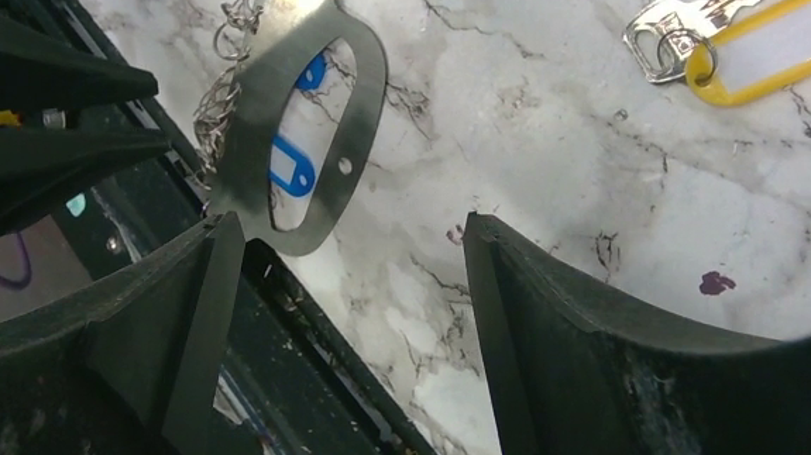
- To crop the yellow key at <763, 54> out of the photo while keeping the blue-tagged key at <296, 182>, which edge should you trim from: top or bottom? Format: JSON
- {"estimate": "top"}
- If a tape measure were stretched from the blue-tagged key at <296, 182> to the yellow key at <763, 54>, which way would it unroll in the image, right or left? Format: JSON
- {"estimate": "right"}
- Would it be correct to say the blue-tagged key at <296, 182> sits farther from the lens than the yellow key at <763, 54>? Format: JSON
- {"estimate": "yes"}
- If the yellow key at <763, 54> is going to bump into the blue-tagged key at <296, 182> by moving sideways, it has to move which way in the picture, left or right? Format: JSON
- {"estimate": "left"}
